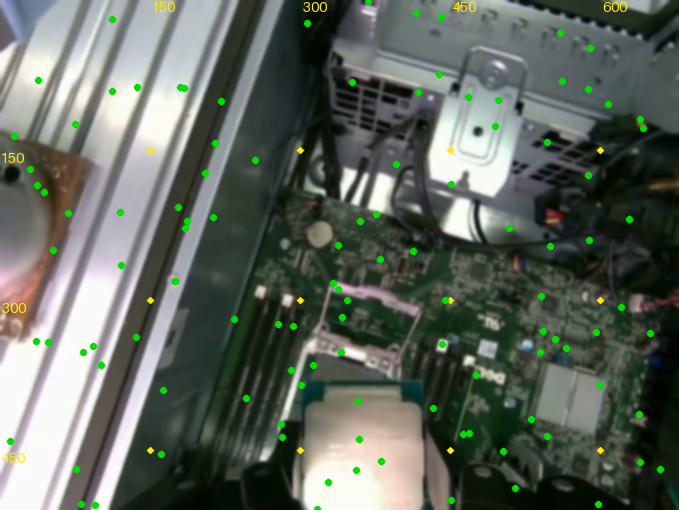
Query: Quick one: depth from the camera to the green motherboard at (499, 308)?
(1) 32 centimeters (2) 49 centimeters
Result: (1) 32 centimeters
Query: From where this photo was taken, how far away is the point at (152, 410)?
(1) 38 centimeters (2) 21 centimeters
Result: (2) 21 centimeters
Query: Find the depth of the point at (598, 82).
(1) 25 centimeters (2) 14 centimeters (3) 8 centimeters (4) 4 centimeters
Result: (1) 25 centimeters
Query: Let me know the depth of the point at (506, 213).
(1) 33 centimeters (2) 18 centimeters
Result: (1) 33 centimeters
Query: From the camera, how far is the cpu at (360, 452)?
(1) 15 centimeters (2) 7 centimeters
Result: (1) 15 centimeters
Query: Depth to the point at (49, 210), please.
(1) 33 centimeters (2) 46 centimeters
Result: (1) 33 centimeters
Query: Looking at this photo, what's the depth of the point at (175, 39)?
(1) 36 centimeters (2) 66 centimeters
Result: (1) 36 centimeters
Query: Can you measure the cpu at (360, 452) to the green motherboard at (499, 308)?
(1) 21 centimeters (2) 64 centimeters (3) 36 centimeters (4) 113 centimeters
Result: (1) 21 centimeters
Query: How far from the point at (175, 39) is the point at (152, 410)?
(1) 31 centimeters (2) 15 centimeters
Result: (1) 31 centimeters
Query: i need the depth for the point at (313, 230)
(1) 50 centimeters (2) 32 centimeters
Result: (2) 32 centimeters
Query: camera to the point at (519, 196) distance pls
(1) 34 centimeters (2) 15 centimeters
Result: (1) 34 centimeters
